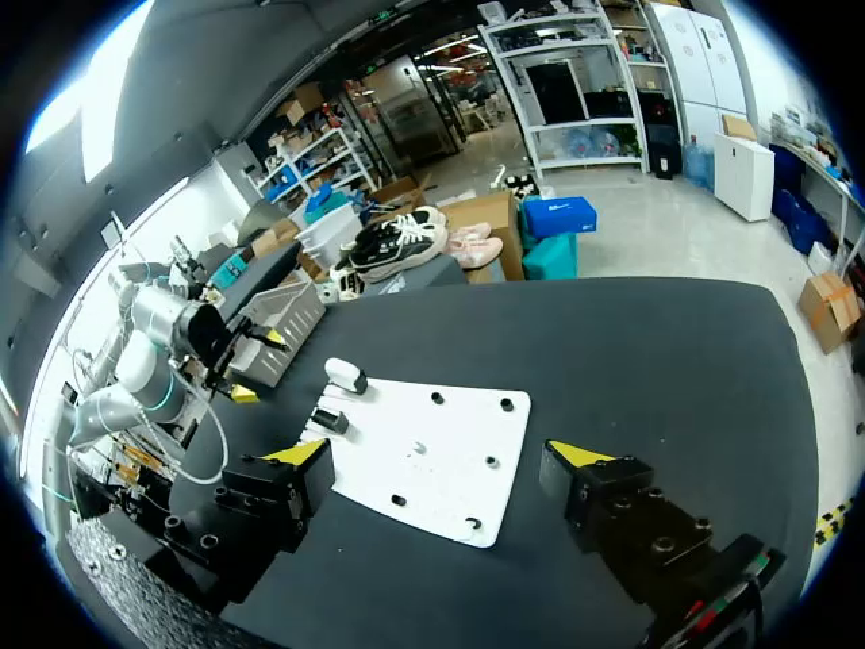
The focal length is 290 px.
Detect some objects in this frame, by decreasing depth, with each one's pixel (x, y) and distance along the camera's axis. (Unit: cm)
- cardboard box: [284, 231]; 208.0 cm
- white plastic bin: [322, 241]; 165.6 cm
- teal box: [554, 257]; 112.8 cm
- cardboard box: [499, 210]; 111.8 cm
- blue box: [575, 215]; 109.7 cm
- pink shoe: [480, 231]; 97.3 cm
- pink shoe: [469, 254]; 88.6 cm
- black sneaker: [379, 230]; 83.1 cm
- black sneaker: [408, 245]; 77.5 cm
- gray plastic basket: [292, 310]; 52.9 cm
- white plastic board: [439, 460]; 26.8 cm

